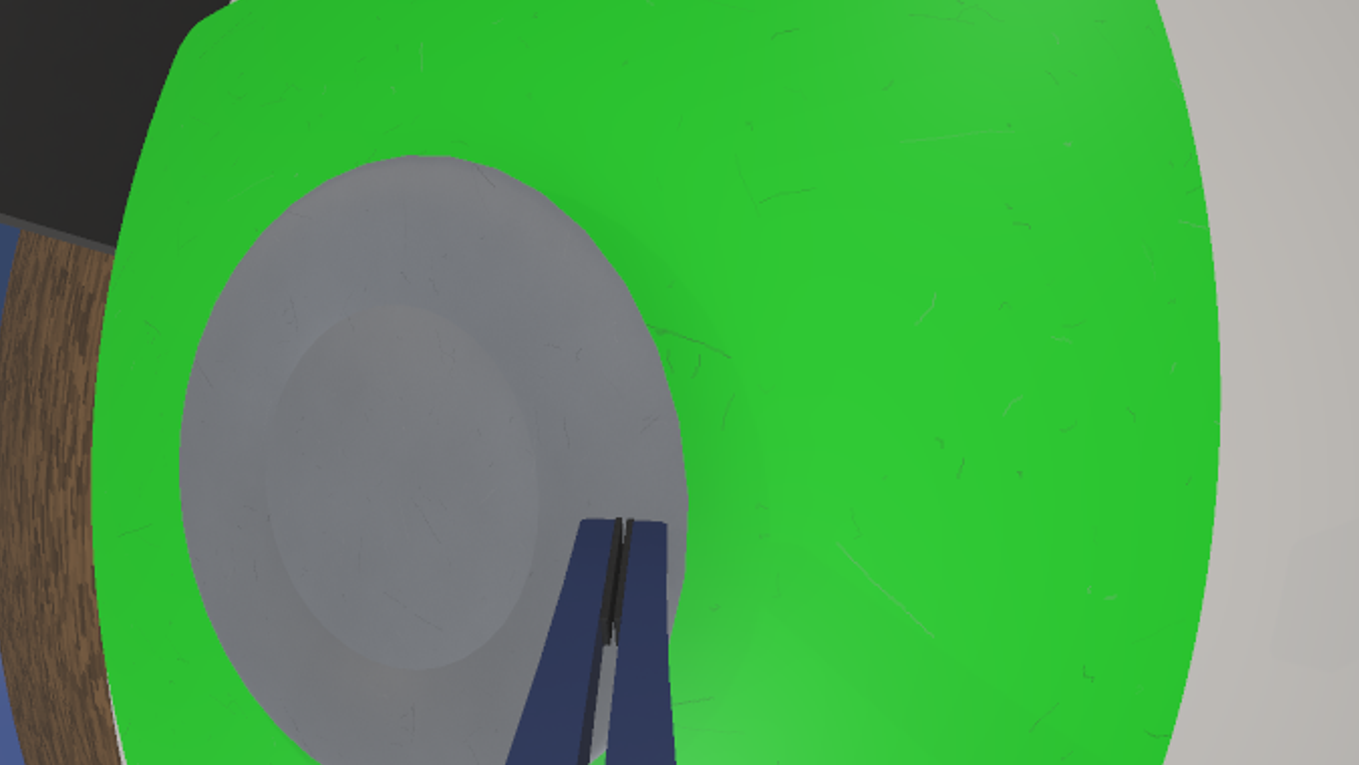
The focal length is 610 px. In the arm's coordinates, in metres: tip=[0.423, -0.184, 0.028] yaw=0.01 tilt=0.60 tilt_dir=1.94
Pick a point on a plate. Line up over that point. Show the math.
Plate: pixel (417, 466)
Going straight down, the gripper lands at: (640, 524)
Offset right in the image ≈ -0.066 m
Offset up in the image ≈ 0.008 m
Image right, in the arm's axes = (cos(yaw), sin(yaw)) = (cos(0.01), sin(0.01)) = (1.000, 0.010)
Image up, in the arm's axes = (-sin(yaw), cos(yaw)) = (-0.010, 1.000)
Move = offset right * image right + offset up * image up = -0.066 * (1.000, 0.010) + 0.008 * (-0.010, 1.000) = (-0.066, 0.007) m
New position = tip + move = (0.423, -0.184) + (-0.066, 0.007) = (0.357, -0.177) m
Length of the move = sqrt((-0.066)^2 + 0.007^2) = 0.066 m
Already lined up (within 0.02 m)? 0.066 >= 0.02, so no
